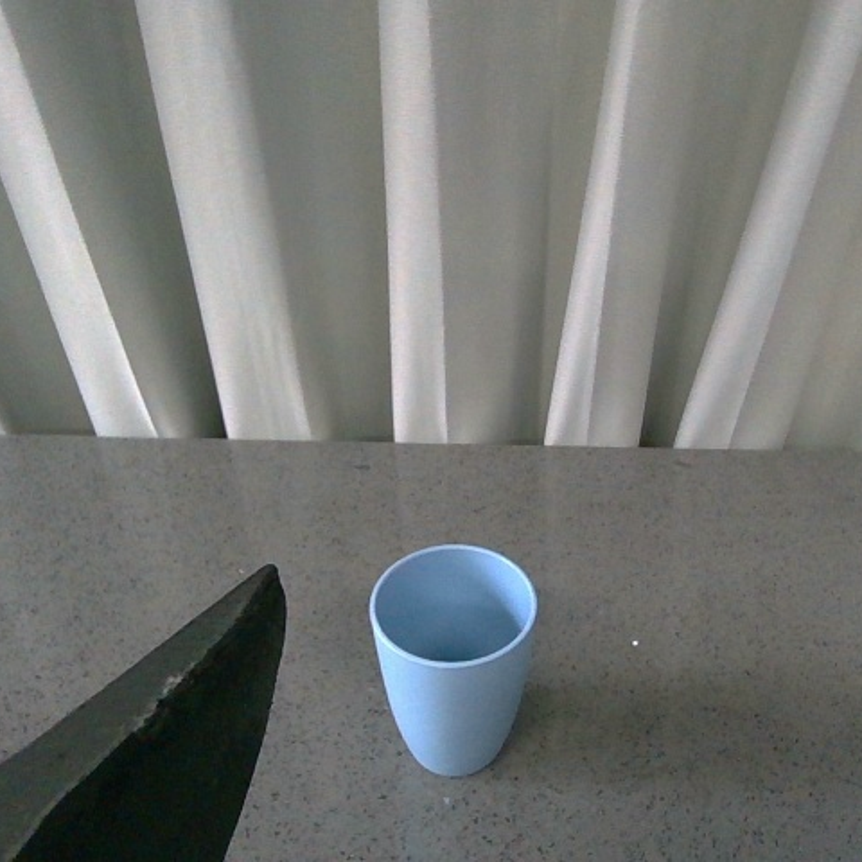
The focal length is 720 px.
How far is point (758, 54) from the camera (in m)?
0.50
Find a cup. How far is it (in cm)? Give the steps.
Position in the image: (451, 606)
Endpoints: (453, 545), (453, 776)
Span in pixels = 776 − 545 = 231 px
True span ≈ 11.9 cm
Distance from the camera = focal length × true span / span in pixels = 720 × 11.9 / 231 = 37.1 cm
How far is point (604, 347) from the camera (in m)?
0.58
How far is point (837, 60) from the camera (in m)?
0.45
